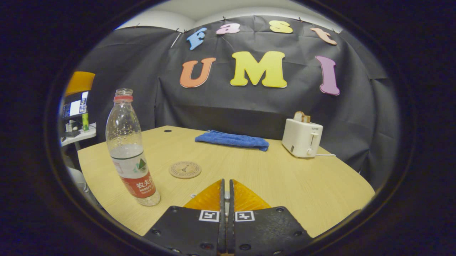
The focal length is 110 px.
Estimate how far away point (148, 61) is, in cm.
69.1
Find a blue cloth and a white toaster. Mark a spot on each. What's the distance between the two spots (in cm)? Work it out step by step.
Blue cloth: pixel (231, 139), depth: about 53.8 cm
White toaster: pixel (301, 138), depth: about 38.3 cm
Offset across the image: about 27.6 cm
Depth offset = 53.8 - 38.3 = 15.5 cm
Distance = sqrt(offset across the image^2 + depth offset^2) = sqrt(27.6^2 + 15.5^2) = 31.7 cm
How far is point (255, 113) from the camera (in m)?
0.648
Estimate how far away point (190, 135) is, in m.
0.656
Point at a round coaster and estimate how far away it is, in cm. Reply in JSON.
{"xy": [185, 170], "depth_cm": 27.6}
